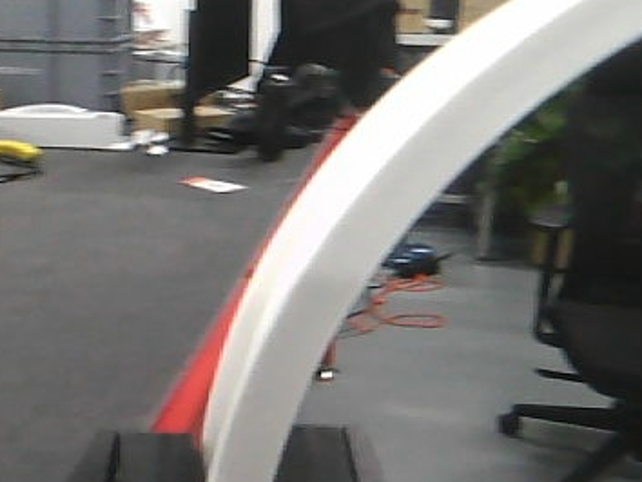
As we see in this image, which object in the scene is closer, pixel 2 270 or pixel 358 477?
pixel 358 477

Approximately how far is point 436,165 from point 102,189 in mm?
1517

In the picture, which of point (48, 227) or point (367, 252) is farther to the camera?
point (48, 227)

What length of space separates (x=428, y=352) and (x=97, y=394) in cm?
276.7

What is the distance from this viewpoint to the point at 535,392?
10.687ft

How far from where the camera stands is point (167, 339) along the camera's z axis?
0.982 m

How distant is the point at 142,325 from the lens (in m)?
0.987

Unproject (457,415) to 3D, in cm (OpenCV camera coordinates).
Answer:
(44.5, 57.8, 306.7)

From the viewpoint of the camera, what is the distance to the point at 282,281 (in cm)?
9.2

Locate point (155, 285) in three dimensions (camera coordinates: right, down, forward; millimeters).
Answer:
(-204, 55, 1095)

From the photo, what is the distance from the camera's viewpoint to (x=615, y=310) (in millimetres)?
2768

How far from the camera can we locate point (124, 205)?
143.9 cm

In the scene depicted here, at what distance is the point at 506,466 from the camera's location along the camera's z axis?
109.95 inches

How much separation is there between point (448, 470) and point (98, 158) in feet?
4.869

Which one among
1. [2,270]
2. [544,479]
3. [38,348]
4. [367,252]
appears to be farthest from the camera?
[544,479]

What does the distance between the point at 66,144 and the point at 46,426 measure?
1.329m

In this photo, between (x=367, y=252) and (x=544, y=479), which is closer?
(x=367, y=252)

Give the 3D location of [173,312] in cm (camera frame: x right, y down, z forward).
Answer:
(-17.2, 8.4, 103.8)

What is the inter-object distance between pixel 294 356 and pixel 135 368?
0.835m

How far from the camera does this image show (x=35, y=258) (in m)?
1.142

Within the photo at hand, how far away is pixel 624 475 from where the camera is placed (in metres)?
2.785

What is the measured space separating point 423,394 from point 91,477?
10.370 ft

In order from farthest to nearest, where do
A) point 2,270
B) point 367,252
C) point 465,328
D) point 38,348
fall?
point 465,328 > point 2,270 > point 38,348 > point 367,252
